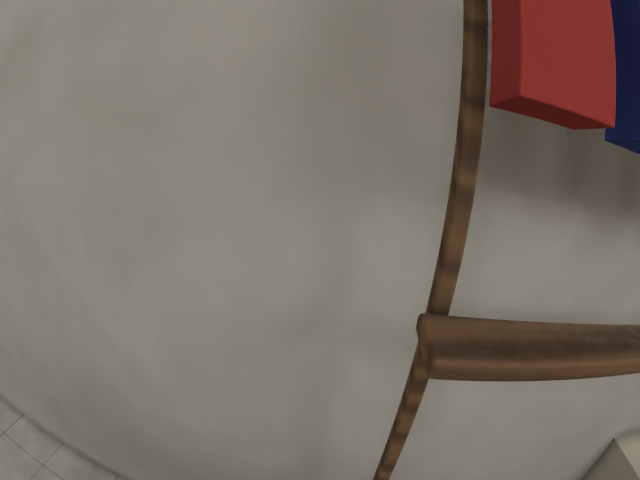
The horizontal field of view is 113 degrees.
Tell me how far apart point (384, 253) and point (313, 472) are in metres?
0.548

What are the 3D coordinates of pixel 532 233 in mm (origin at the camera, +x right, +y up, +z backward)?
(319, 10, -416)

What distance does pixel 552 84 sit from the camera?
16.2 centimetres

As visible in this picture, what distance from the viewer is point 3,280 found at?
630 millimetres

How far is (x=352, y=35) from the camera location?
38.1cm

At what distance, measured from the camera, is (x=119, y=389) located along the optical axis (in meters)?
0.636

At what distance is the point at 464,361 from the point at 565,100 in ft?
0.663

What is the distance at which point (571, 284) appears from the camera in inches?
16.74

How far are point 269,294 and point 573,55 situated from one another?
0.482 m

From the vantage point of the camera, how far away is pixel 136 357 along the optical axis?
589 mm

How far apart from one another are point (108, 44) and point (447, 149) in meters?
0.597

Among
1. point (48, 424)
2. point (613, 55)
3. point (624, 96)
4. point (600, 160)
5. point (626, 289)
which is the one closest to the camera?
point (613, 55)

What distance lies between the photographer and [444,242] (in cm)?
28.5

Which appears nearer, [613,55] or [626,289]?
[613,55]

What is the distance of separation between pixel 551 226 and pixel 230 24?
1.870 ft

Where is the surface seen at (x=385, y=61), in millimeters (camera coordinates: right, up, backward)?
(88, 240, -386)

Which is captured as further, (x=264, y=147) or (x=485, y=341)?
(x=264, y=147)

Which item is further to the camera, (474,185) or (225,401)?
(225,401)

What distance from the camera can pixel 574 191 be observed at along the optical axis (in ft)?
1.274

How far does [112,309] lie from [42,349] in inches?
17.21

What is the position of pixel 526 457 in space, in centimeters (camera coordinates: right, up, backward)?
(48.8, -51.4, -53.6)

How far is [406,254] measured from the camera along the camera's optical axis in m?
0.452

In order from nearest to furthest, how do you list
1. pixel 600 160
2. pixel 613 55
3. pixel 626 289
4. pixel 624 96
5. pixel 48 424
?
pixel 613 55
pixel 624 96
pixel 600 160
pixel 626 289
pixel 48 424
